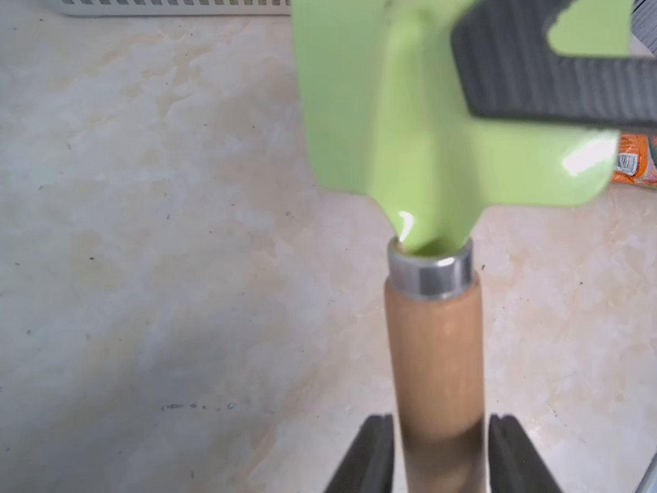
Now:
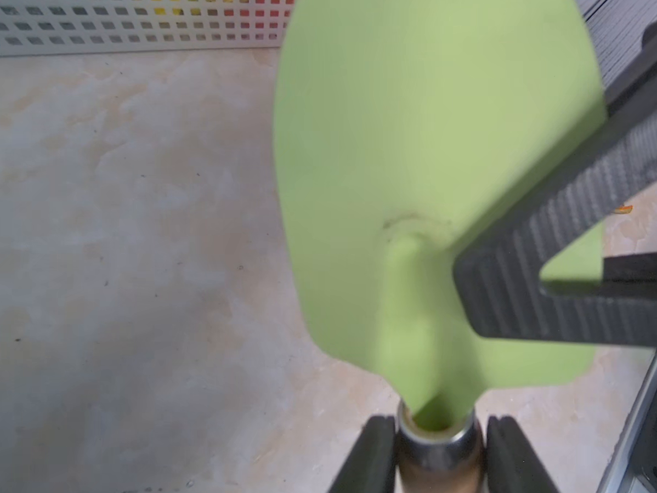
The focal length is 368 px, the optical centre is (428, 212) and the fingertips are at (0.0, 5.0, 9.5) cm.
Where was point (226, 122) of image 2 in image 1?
[280, 81]
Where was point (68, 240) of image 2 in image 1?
[138, 176]
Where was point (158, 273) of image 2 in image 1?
[214, 212]
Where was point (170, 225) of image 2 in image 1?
[227, 170]
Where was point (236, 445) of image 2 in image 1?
[274, 376]
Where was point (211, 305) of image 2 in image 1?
[259, 245]
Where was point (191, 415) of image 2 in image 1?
[235, 343]
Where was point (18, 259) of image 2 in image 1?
[96, 190]
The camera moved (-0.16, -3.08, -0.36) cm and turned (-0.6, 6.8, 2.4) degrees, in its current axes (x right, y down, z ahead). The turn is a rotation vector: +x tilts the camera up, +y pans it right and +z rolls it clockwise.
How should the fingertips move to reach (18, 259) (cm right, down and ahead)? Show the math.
In image 1: (96, 190)
Lens distortion: small
Without the rotation = (96, 190) rotated by (0.6, -6.8, -2.4) degrees = (6, 200)
Shift in y = 200 − 259 = -59 px
Pixels from centre = 200 − 212 = -12 px
Depth = (focal length × move down − pixels from centre × move ahead) / shift = (368 × (-3.08) − (-12) × (-0.36)) / (-59) = (-1133.44 − 4.32) / (-59) = -1137.76 / (-59) = 19.3 cm
Right of the camera ≈ -21.6 cm
Down from the camera ≈ 2.2 cm
Offset = (right, down, depth) − fingertips = (-21.6, 2.2, 19.3) − (0.0, 5.0, 9.5) = (-21.6, -2.8, 9.8) cm
Would the fingertips close on that exact spot? no
